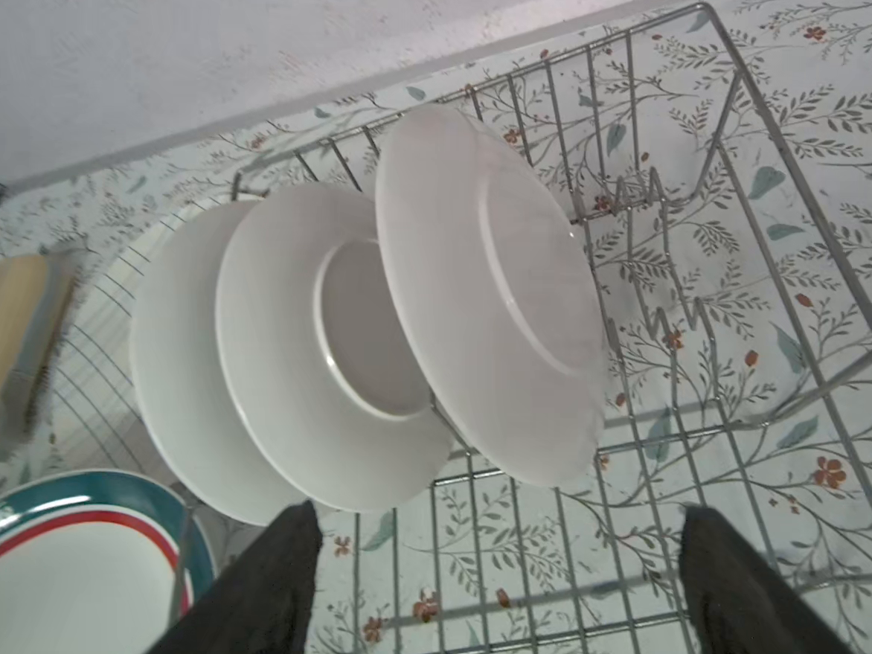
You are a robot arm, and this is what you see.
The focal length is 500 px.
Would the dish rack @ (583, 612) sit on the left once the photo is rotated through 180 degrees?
Yes
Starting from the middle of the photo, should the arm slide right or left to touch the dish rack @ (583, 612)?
Right
